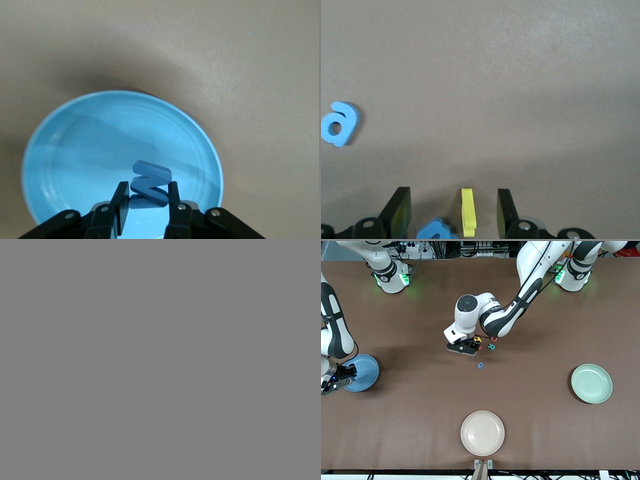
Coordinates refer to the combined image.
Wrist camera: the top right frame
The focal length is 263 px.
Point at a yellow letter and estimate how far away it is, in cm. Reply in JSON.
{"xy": [467, 213], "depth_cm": 20.4}
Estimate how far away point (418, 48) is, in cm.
21.3
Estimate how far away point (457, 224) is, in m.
0.222
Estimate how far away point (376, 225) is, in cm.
11.3
